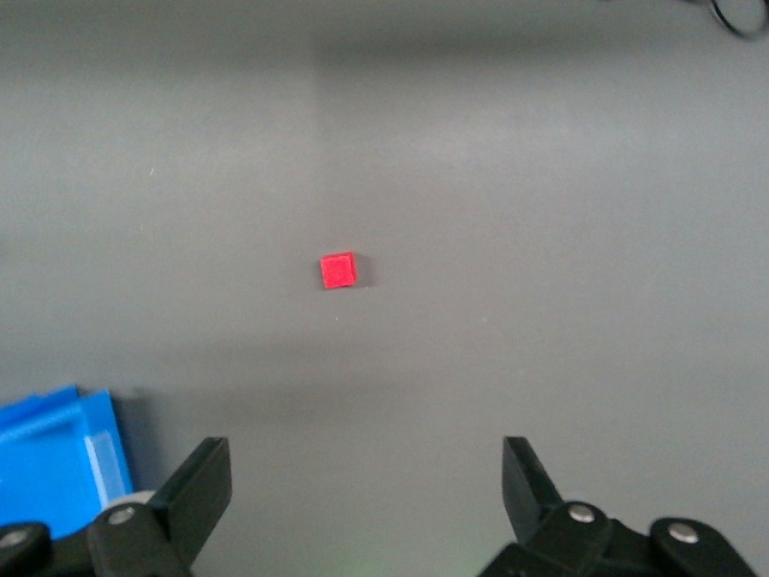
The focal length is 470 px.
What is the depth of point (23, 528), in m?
0.10
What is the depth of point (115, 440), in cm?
57.8
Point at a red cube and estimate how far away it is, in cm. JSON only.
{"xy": [338, 267], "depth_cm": 55.7}
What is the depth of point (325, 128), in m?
0.56
